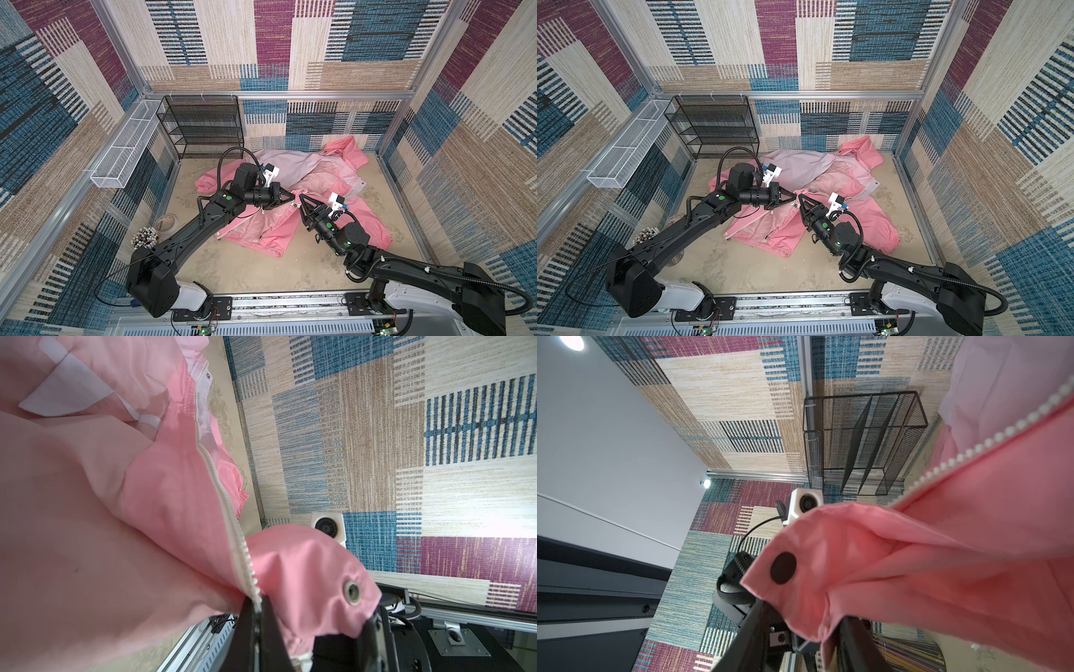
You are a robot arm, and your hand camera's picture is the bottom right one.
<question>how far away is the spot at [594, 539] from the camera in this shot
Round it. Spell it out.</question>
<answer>One hundred forty-three centimetres</answer>
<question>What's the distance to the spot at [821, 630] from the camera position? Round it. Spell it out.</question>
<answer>Nine centimetres</answer>
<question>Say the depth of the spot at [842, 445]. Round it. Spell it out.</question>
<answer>Seventy-one centimetres</answer>
